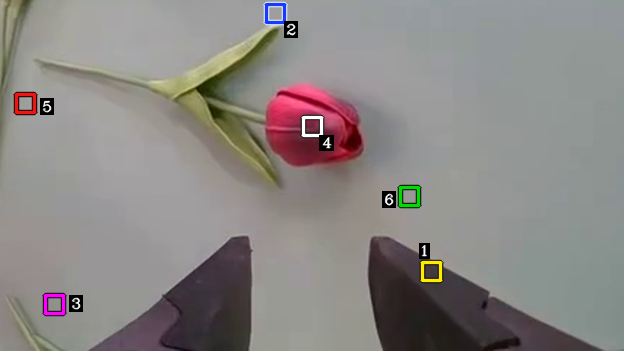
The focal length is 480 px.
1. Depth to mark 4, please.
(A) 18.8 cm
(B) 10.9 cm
A
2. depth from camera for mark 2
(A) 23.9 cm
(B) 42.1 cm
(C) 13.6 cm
A
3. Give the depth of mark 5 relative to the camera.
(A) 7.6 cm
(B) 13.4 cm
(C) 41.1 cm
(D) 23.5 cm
C
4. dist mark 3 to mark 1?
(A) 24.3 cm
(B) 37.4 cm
B
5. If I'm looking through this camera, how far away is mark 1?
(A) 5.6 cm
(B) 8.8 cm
B
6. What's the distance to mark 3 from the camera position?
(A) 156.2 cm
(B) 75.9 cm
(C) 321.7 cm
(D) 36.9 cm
D
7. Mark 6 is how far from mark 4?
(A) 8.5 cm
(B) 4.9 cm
B
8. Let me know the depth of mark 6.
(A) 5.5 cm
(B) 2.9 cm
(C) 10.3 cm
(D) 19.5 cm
D
